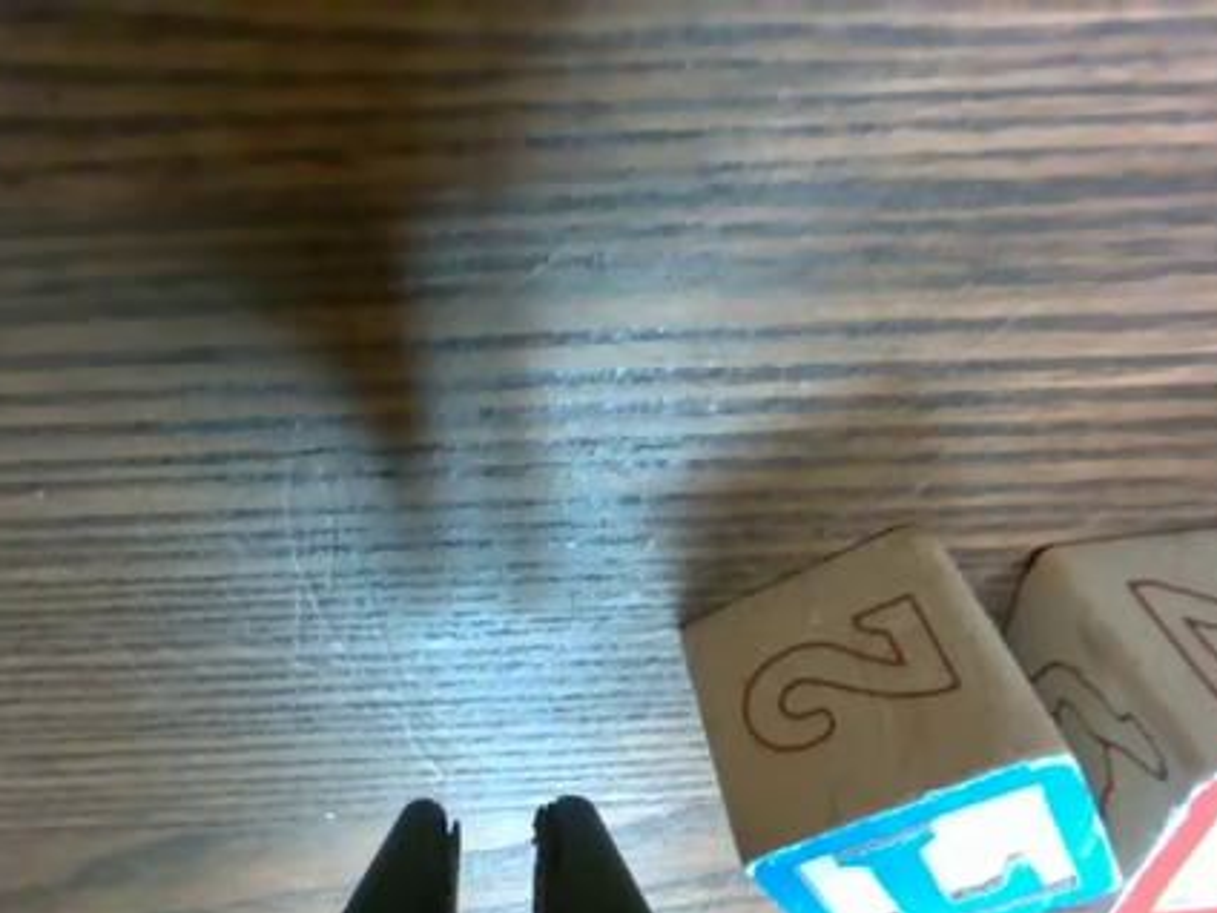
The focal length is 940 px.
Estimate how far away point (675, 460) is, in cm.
9.3
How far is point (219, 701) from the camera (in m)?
0.115
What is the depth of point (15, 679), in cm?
11.0
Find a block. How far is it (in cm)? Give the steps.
Pixel: (902, 785)
Edges: (733, 831), (1034, 695)
Apparent span = √((1034 - 733)² + (831 - 695)²) = 330 px
Real span ≈ 2.9 cm
Depth = focal length · real span / apparent span = 940 · 2.9 / 330 = 8.3 cm
